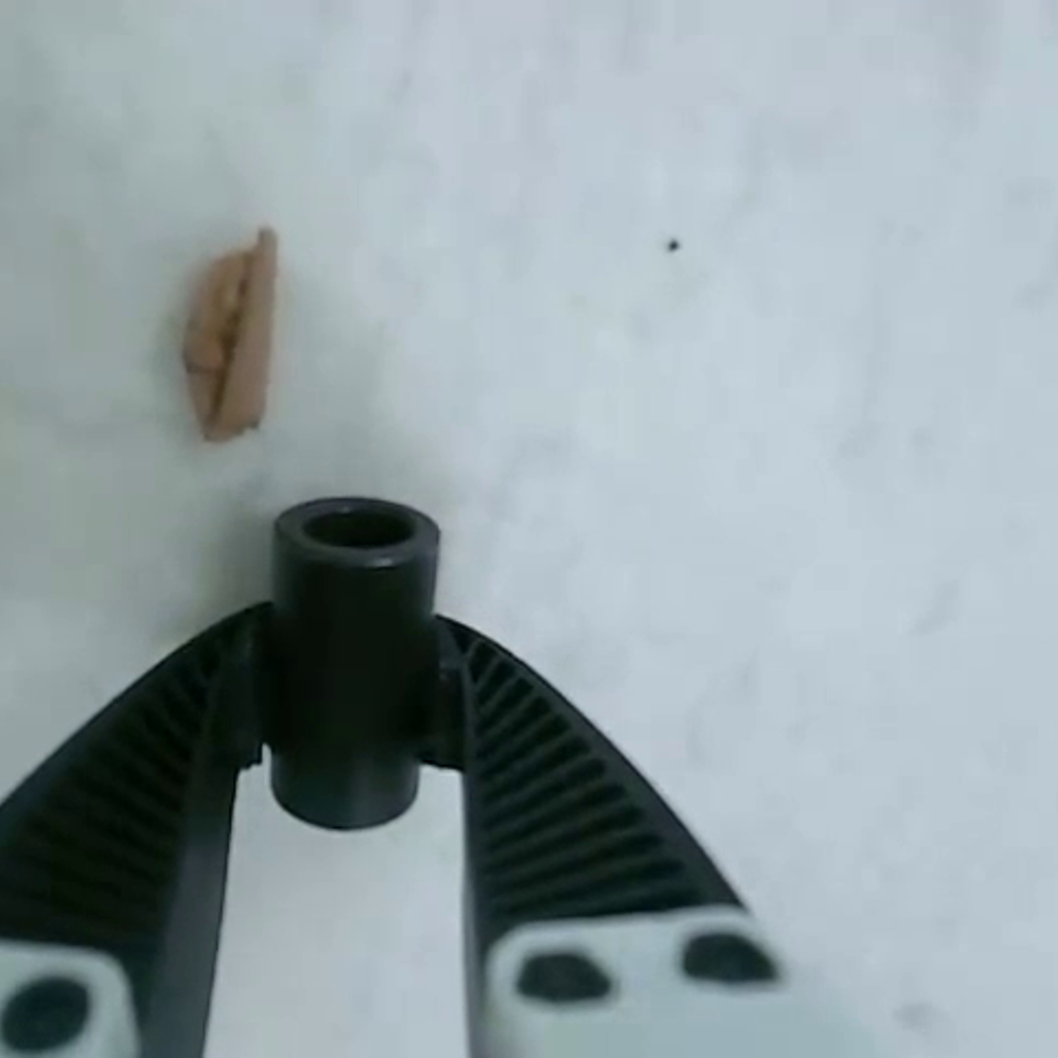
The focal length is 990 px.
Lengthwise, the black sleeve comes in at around 3.9 cm.
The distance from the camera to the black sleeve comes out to 10.5 cm.
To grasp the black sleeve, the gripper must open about 1.9 cm.
